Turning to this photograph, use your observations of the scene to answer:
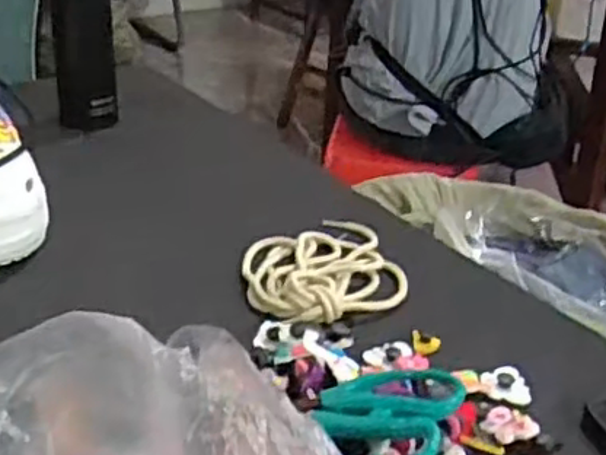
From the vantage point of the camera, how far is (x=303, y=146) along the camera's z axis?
280.3cm

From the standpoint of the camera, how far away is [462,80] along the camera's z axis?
4.705 ft

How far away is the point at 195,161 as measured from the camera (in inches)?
44.70

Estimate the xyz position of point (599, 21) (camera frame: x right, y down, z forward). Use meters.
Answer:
(0.593, -0.412, 1.628)

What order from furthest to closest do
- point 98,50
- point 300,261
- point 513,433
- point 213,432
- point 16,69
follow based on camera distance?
1. point 16,69
2. point 98,50
3. point 300,261
4. point 513,433
5. point 213,432

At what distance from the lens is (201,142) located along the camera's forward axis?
114.0cm

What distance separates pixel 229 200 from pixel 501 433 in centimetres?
72.7

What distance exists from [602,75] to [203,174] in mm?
950

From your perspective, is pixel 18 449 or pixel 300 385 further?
pixel 300 385

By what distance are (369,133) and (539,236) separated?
2.343 feet

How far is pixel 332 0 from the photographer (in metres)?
2.655

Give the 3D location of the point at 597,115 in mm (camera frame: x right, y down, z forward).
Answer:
(621, -235, 1724)

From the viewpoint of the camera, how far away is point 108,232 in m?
1.088

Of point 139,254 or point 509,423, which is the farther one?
point 139,254

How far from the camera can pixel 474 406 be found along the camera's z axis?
0.520 metres

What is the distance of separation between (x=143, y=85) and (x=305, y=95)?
1.757 m

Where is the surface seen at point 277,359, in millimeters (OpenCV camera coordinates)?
(-17, 86, 547)

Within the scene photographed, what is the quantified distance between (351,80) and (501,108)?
0.949ft

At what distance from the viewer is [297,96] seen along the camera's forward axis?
9.456ft

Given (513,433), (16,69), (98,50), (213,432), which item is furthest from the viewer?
(16,69)

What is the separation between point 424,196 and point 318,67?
1.699m

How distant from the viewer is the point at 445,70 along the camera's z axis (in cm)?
143.1

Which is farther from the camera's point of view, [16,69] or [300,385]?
[16,69]
